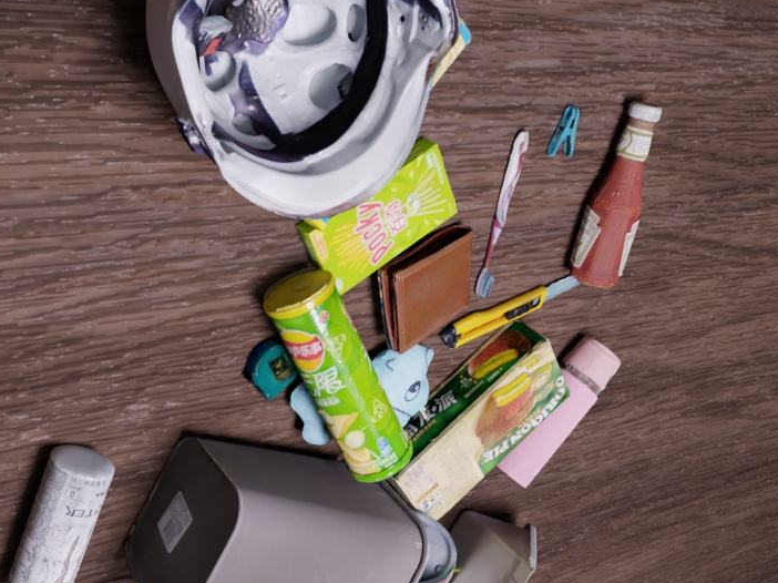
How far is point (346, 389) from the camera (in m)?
0.95
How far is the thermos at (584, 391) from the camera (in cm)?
127.6
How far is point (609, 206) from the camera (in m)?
1.11
